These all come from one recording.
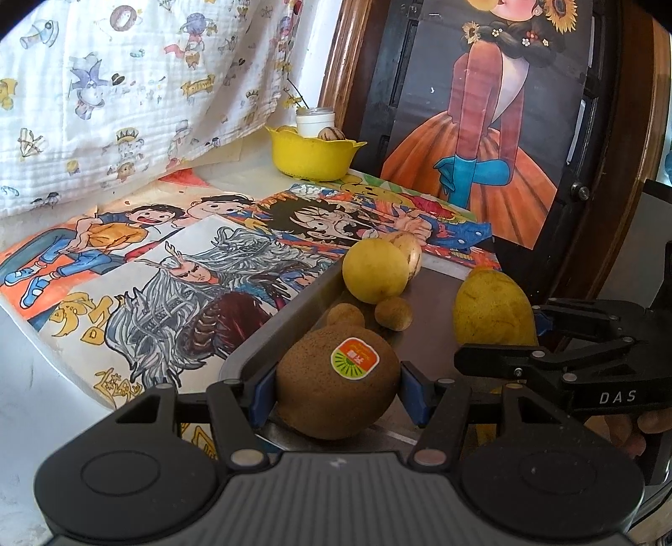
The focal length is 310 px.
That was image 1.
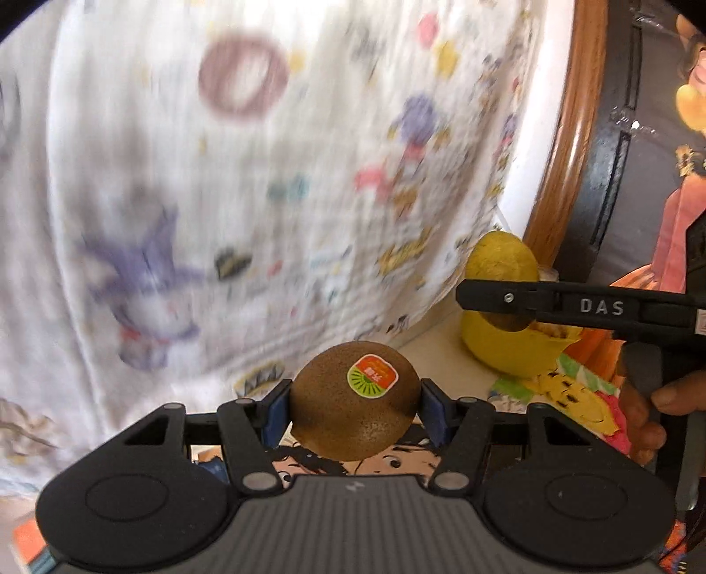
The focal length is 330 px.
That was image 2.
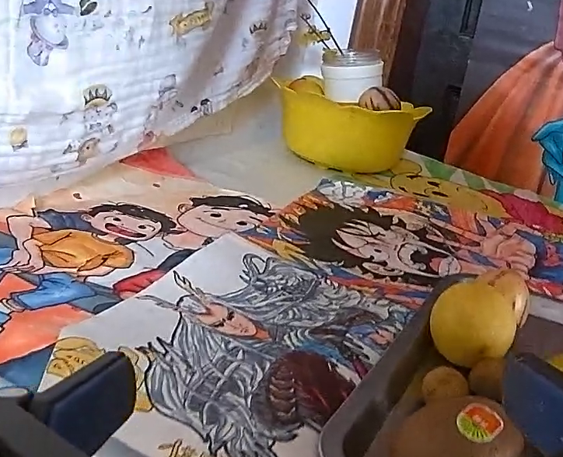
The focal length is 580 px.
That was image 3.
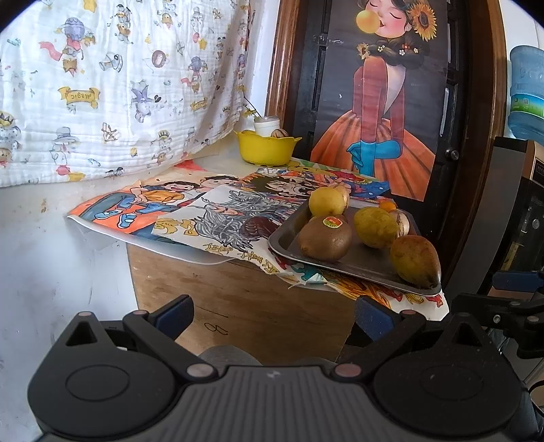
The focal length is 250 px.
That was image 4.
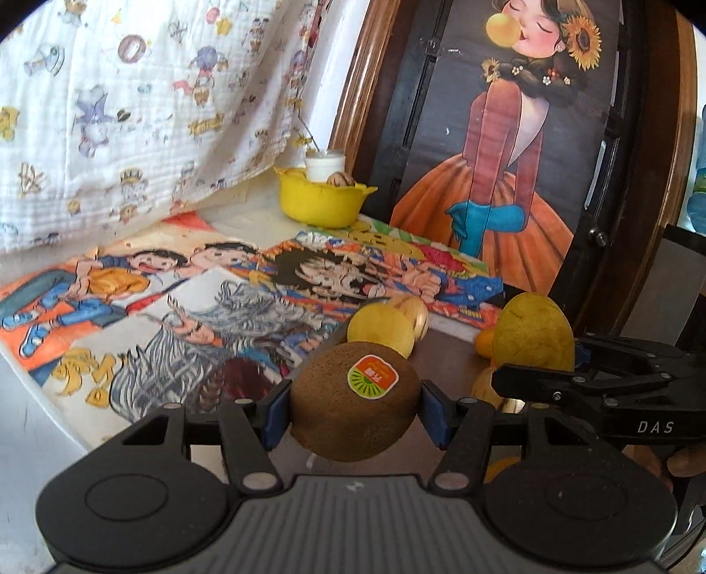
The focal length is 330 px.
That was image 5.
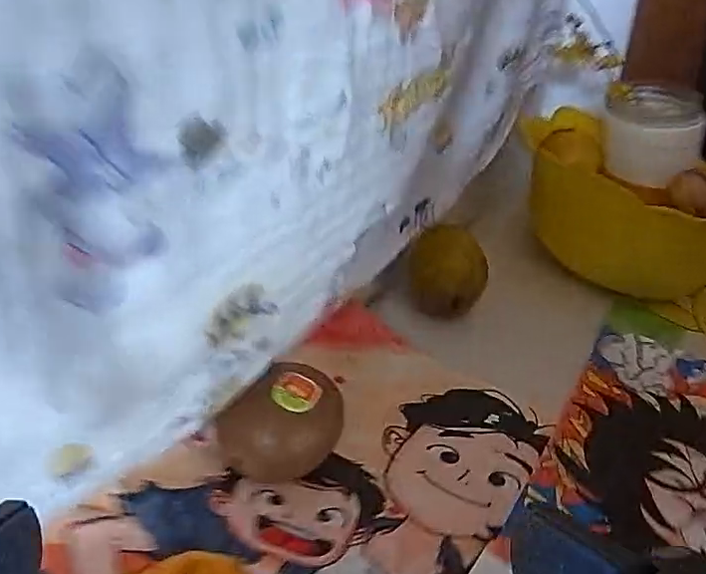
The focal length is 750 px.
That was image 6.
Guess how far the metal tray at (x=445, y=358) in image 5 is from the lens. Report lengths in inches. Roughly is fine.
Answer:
13 in.
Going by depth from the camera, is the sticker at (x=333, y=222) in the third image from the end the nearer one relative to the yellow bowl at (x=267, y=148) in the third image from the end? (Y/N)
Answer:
Y.
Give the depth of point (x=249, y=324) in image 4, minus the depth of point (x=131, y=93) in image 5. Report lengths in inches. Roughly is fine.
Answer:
8 in.
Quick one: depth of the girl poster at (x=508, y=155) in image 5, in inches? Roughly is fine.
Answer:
33 in.
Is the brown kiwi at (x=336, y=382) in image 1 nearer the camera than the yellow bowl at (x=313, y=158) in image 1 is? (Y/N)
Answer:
Y.
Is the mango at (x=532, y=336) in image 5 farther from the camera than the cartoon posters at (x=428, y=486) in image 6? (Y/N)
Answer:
N.
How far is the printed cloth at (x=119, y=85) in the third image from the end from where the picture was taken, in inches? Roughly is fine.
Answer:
11 in.
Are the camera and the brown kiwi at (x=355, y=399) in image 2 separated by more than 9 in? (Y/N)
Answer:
N.
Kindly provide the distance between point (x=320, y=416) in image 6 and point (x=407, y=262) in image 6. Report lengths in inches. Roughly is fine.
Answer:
7 in.
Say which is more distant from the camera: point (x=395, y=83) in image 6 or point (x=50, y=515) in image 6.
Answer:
Point (x=395, y=83) in image 6.
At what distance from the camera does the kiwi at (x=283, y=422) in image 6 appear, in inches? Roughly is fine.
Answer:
12 in.
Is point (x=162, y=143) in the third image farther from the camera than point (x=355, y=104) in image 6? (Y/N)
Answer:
Y.
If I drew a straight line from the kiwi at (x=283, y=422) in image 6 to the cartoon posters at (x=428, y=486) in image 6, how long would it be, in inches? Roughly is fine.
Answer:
3 in.
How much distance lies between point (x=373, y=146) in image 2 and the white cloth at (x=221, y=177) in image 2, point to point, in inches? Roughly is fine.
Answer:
3 in.
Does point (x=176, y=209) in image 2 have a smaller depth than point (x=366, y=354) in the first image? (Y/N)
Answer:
Y.
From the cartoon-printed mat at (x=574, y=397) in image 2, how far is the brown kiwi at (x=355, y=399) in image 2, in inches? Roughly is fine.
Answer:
20 in.
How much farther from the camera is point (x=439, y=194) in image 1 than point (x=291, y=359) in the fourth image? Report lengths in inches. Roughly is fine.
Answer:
20 in.
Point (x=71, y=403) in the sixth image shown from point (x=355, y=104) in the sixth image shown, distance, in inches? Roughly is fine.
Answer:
6 in.
